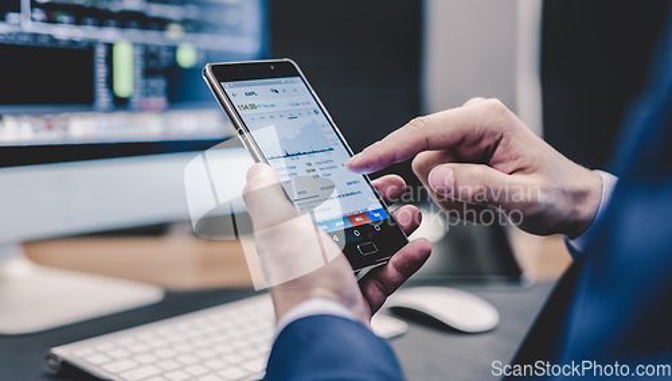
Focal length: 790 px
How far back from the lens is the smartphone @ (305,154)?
About 53.8 cm
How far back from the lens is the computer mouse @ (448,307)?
About 62.9 cm
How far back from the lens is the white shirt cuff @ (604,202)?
About 55.7 cm
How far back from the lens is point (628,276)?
About 35.7 cm
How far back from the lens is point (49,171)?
About 61.3 cm
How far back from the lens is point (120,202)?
About 67.0 cm
